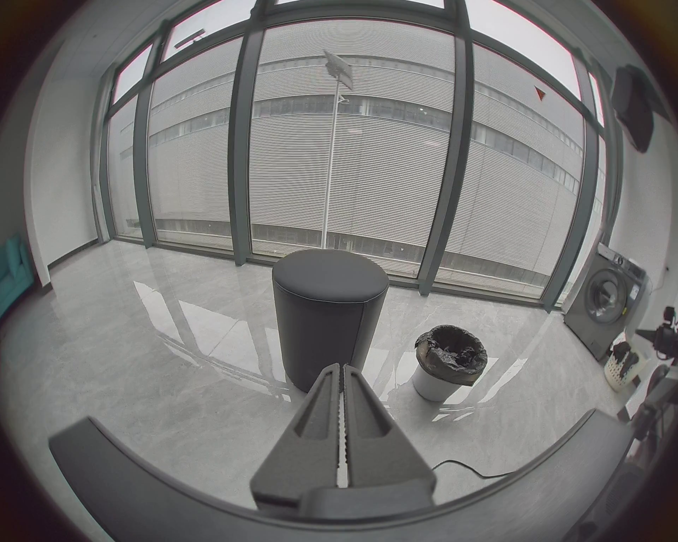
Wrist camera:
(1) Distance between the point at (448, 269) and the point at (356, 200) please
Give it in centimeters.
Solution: 90 cm
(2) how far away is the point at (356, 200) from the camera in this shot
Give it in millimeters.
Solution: 1210 mm
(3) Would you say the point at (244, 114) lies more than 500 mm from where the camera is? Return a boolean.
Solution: True
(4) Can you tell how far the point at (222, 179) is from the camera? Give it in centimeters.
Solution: 124 cm
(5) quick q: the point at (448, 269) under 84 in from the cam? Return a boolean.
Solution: True
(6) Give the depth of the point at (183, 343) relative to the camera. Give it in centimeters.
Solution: 68 cm
